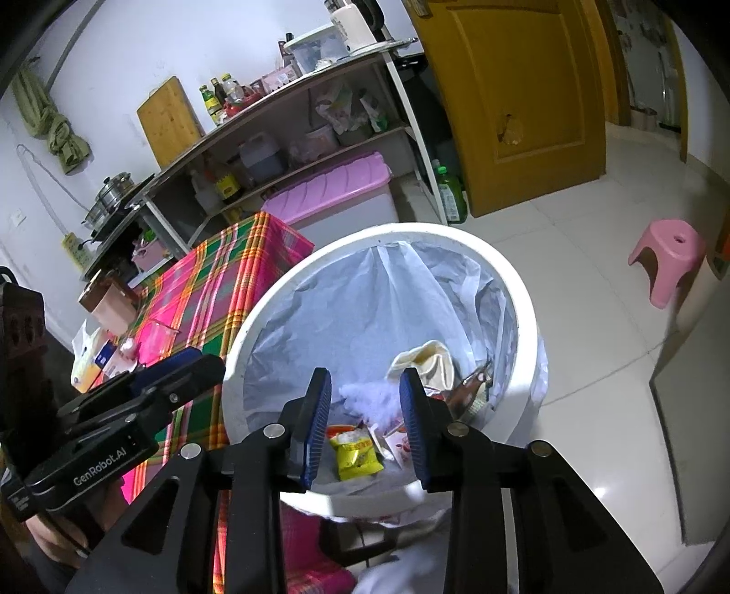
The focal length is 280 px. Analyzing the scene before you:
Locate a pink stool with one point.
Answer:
(666,256)

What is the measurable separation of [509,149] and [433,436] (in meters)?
1.104

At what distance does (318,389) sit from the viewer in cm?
10.3

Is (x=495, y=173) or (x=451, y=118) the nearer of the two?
(x=451, y=118)

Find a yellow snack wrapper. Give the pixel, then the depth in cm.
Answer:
[356, 455], 23.4 cm

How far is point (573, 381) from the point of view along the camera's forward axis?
530mm

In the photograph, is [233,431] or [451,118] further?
[451,118]

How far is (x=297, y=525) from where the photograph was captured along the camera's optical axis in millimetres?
190

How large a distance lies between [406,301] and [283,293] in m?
0.127

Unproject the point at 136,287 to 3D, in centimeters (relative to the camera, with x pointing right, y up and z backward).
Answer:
(-114.0, 10.2, -107.0)

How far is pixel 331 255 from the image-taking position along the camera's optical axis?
0.281m

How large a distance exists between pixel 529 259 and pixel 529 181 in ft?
1.268

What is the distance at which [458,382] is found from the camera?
0.245 m

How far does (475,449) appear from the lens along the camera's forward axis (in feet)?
0.219

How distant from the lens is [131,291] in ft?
1.402

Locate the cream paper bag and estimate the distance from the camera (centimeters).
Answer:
(429, 361), 25.0 centimeters

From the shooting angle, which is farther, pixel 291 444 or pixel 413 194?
pixel 413 194

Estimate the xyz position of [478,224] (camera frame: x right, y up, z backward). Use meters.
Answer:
(0.458, 0.329, -1.010)

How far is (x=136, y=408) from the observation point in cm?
9.2

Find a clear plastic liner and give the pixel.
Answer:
(365, 311)

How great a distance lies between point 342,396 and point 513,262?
779 millimetres
